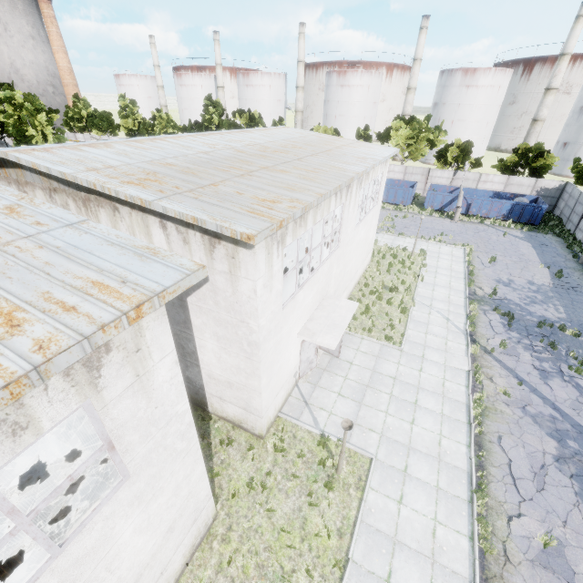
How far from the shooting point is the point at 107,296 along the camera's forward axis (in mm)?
3699

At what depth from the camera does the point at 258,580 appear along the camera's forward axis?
746 centimetres

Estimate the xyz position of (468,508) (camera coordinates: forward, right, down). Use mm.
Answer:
(8938, 5432, 6661)

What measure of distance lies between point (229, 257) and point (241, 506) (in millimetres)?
7552

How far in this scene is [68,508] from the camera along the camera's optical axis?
28.1ft

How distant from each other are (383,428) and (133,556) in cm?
857

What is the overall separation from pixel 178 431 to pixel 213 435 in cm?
558

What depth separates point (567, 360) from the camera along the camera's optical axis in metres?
14.5

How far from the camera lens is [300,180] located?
9.44 m

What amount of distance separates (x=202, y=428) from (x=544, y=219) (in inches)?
1636

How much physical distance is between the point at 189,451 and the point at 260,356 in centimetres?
296

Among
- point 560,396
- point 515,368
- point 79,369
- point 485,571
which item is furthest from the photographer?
point 515,368

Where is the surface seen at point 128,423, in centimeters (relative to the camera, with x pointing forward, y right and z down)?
(451, -252, 204)

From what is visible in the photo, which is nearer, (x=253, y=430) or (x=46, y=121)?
(x=253, y=430)

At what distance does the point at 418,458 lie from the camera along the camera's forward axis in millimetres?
10188

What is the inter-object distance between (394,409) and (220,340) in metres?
7.76

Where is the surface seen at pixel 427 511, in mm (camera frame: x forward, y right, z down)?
(8852, 4135, 6680)

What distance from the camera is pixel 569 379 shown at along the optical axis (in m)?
13.4

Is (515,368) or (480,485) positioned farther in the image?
(515,368)

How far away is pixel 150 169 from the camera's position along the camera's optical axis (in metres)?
8.43

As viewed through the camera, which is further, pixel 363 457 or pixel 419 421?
pixel 419 421

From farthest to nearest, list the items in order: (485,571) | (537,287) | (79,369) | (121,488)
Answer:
(537,287) > (485,571) > (121,488) > (79,369)

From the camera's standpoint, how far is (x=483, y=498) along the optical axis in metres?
9.10
